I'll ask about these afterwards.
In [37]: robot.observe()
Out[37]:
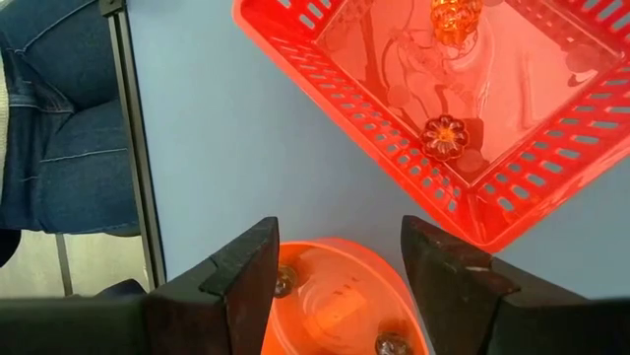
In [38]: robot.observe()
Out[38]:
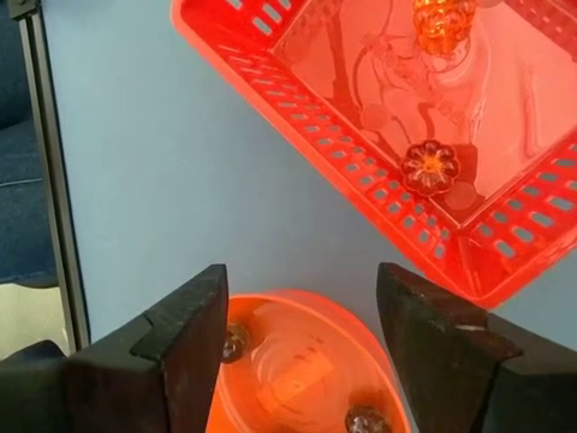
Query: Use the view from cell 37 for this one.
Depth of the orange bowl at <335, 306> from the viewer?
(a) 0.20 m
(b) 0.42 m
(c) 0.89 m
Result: a
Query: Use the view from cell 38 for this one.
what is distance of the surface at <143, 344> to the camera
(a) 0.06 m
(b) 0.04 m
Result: a
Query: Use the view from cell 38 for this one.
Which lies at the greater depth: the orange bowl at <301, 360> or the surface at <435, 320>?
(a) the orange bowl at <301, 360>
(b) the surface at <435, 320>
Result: a
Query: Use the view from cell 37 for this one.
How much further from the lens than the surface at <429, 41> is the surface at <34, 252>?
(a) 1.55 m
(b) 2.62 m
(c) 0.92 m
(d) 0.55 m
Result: a
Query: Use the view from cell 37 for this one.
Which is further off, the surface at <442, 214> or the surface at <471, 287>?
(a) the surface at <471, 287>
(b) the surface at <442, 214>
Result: b
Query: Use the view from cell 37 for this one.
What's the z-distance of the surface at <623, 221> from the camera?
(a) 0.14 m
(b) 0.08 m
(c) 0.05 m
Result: a
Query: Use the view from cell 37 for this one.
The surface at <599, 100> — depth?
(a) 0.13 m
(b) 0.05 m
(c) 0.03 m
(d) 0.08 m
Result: a
